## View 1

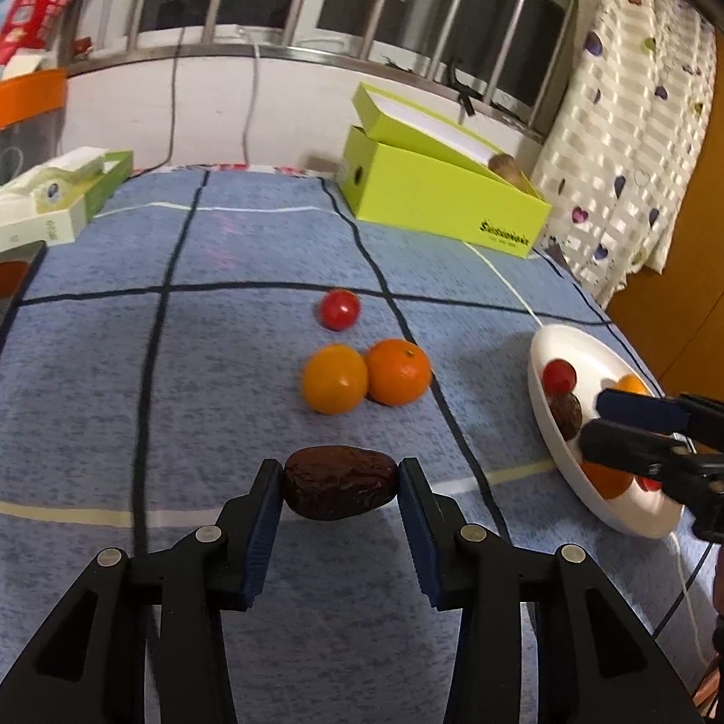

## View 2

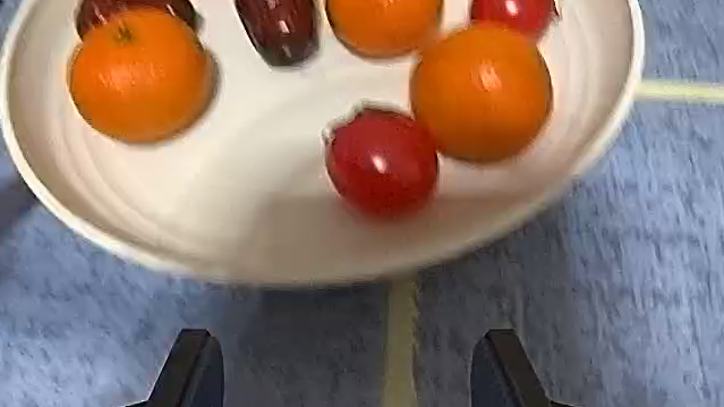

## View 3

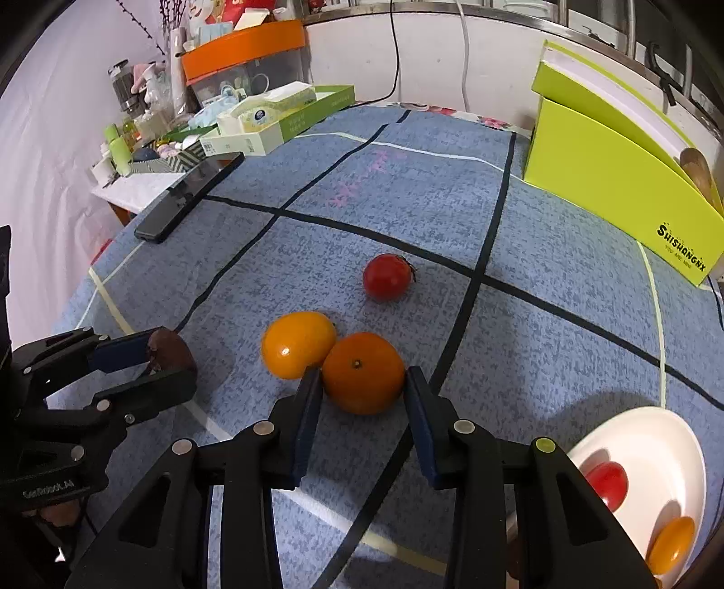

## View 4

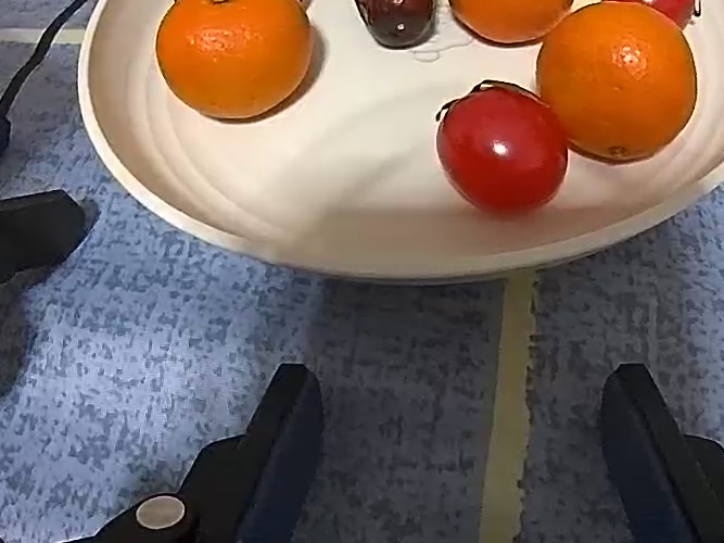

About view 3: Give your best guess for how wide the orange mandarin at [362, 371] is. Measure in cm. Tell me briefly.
Roughly 3.5cm.
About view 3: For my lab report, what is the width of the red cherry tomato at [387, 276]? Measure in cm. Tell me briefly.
3.0cm or so.
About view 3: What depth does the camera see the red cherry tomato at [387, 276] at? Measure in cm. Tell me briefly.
Close to 14.8cm.
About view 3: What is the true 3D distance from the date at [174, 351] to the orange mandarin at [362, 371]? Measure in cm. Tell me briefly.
About 9.2cm.
